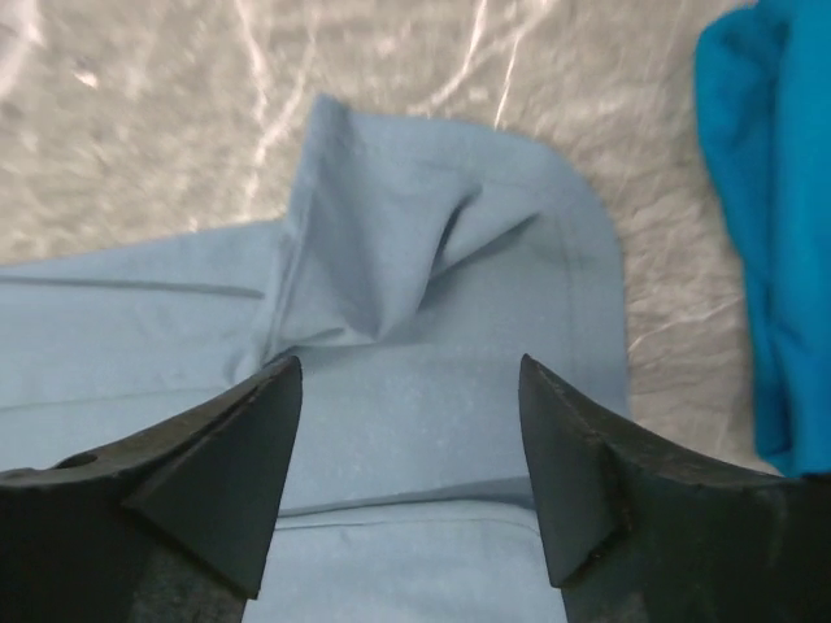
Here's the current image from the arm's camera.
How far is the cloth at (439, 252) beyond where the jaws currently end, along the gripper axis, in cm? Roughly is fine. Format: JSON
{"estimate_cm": 9}
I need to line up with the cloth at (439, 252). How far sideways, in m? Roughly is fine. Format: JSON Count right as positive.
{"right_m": 0.01}
